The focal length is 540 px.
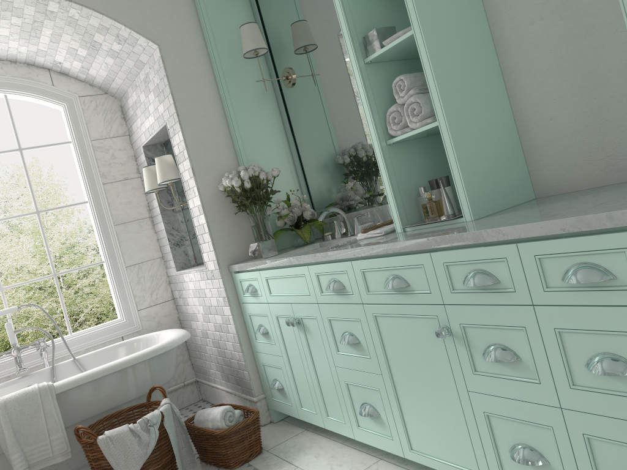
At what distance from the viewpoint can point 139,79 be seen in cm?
422

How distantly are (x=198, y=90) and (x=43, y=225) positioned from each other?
20.7ft

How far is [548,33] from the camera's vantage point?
2283mm

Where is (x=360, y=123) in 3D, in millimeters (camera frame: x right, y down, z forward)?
(294, -555, 3410)

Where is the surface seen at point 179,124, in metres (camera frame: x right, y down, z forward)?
(-0.93, -0.61, 3.76)

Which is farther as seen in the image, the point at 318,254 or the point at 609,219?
the point at 318,254

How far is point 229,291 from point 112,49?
197cm

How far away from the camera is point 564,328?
5.61 feet

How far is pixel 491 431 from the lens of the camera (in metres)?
2.07

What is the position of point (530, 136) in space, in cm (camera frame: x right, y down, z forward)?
(98, -34, 246)

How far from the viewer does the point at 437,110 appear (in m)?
2.30

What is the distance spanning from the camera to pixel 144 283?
467cm

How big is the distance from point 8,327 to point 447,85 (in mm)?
3520

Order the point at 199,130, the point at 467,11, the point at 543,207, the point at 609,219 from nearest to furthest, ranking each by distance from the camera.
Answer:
the point at 609,219, the point at 543,207, the point at 467,11, the point at 199,130

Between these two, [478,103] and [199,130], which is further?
[199,130]

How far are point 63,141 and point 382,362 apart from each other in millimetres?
8378

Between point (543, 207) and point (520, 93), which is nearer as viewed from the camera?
point (543, 207)

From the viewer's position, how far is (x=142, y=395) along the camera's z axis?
359 cm

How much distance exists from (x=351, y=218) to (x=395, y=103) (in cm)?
113

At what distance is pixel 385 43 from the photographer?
8.22 feet

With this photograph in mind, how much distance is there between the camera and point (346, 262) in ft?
8.56

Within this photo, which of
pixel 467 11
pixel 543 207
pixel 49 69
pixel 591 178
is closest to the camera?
pixel 543 207

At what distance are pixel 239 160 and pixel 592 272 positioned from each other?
278 cm
